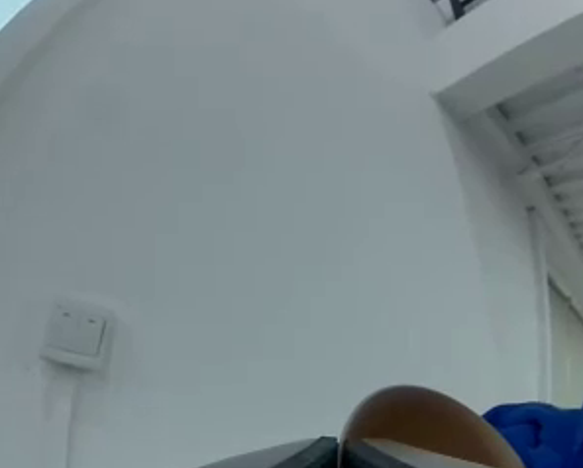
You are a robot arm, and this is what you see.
viewer distance to point column 163, row 264: 45.8 centimetres
point column 399, row 158 to point column 205, row 185 dist: 59.5 centimetres
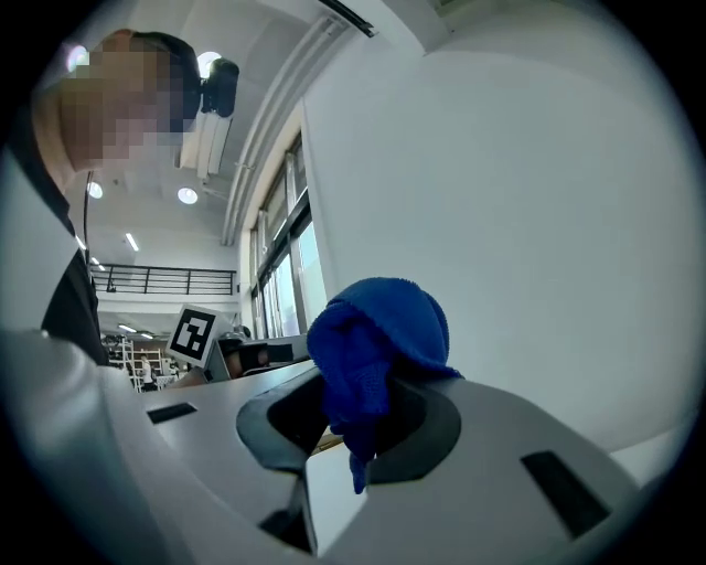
viewer distance to point column 289, row 180: 225.0 centimetres
point column 296, row 216 to point column 289, row 180 dist: 100.2 centimetres
